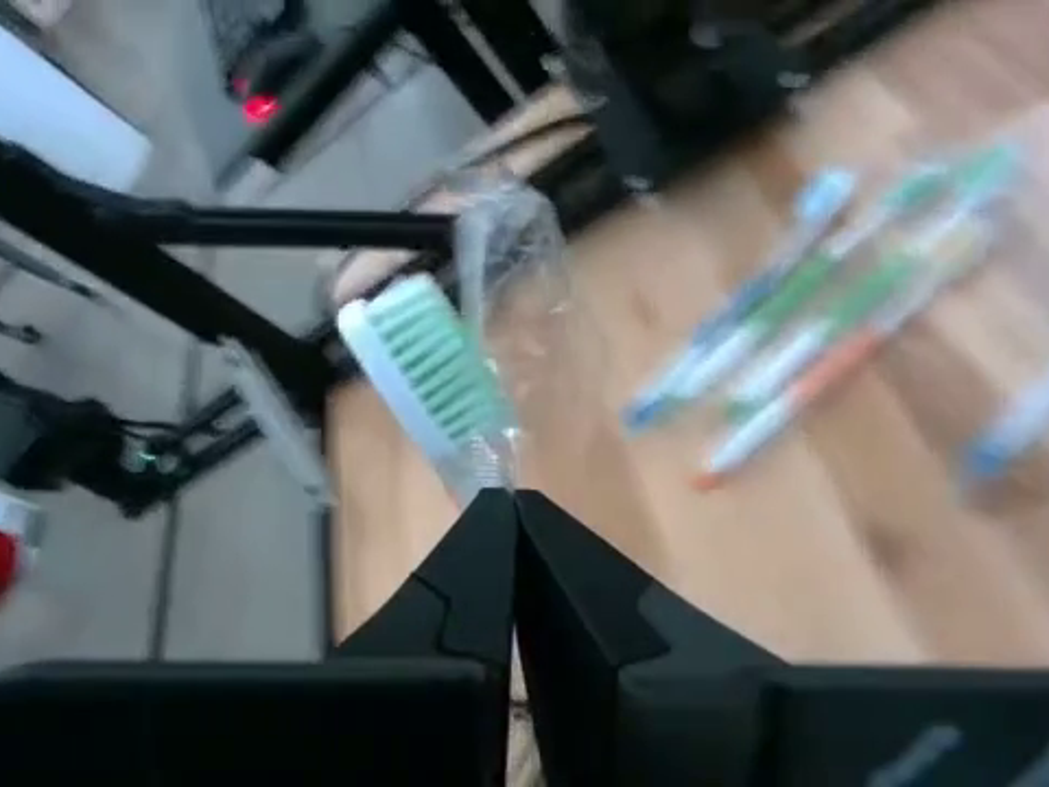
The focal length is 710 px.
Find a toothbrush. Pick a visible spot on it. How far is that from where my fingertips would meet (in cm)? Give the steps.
Where the fingertips would meet: pixel (513, 516), depth: about 10.9 cm
Toothbrush: pixel (824, 197), depth: about 39.5 cm
Ahead = object depth - fingertip depth = 39.5 - 10.9 = 28.6 cm
Right of the fingertips: about 20.3 cm
Down from the fingertips: about -13.0 cm
Straight-line distance = sqrt(ahead^2 + right^2 + down^2) = sqrt(28.6^2 + 20.3^2 + (-13.0)^2) = 37.4 cm
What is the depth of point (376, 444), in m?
0.548
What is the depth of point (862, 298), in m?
0.361
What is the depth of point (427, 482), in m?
0.498
